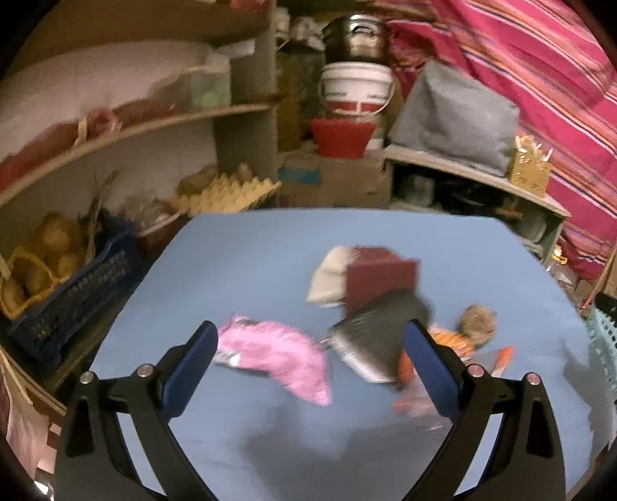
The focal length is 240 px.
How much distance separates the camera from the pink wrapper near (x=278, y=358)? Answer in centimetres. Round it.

Approximately 18 centimetres.

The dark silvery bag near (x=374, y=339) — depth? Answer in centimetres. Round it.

17 centimetres from the camera.

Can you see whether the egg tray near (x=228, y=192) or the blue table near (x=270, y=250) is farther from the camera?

Farther: the egg tray

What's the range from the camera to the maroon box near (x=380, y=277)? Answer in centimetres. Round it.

It's roughly 24 centimetres from the lens.

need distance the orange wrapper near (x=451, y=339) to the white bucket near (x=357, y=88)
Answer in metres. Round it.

Close to 0.89 metres.

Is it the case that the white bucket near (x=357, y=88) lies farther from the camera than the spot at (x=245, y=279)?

yes

